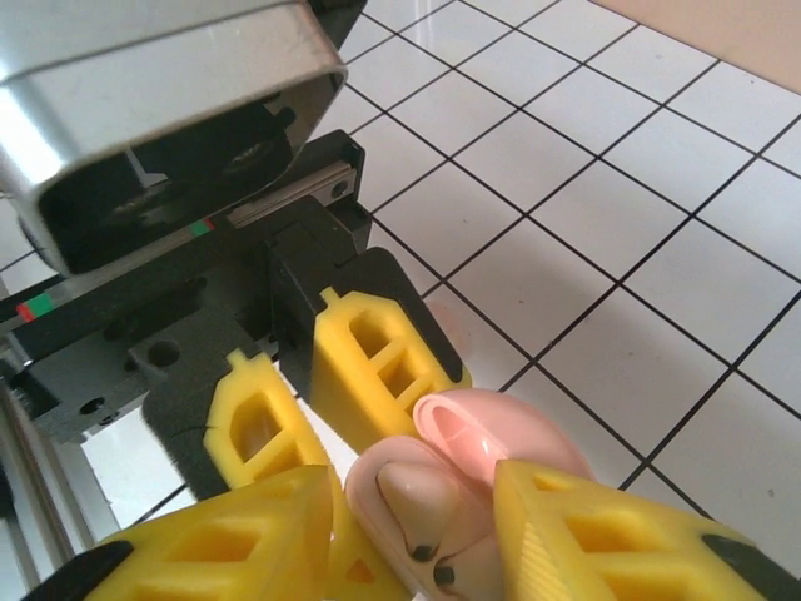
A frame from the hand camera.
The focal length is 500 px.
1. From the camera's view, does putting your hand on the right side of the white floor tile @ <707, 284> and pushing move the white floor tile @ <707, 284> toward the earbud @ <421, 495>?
yes
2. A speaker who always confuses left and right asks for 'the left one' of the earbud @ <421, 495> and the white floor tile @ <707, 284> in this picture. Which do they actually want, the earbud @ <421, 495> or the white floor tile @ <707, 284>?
the white floor tile
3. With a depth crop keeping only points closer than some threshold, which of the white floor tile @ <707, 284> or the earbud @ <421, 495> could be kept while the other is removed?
the earbud
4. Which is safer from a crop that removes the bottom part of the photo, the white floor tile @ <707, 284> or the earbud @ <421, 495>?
the white floor tile
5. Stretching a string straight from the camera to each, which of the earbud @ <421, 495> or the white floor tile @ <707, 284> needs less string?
the earbud
